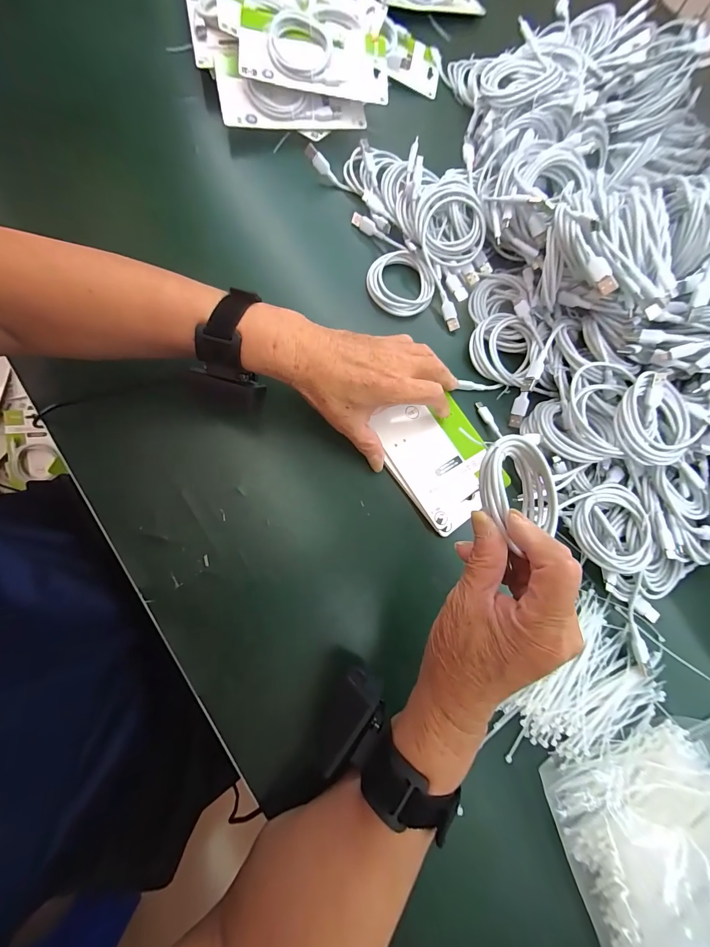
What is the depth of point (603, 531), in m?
0.33
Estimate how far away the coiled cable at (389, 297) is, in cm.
43.0
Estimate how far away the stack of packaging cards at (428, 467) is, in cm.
37.2
